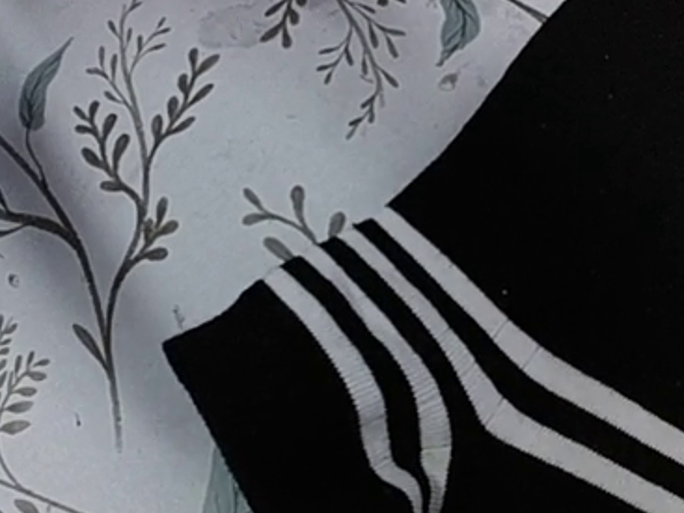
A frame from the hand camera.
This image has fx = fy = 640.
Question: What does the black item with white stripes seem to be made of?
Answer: It seems to be made of knitted fabric.

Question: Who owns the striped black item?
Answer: I can't tell who owns it from the photo.

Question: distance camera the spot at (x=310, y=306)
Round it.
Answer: 11 cm.

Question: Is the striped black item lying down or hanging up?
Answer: It is lying down on the plant-patterned surface.

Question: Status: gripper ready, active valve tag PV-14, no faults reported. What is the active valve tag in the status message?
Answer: The active valve tag is PV-14.

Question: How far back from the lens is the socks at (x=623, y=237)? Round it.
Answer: 11 cm.

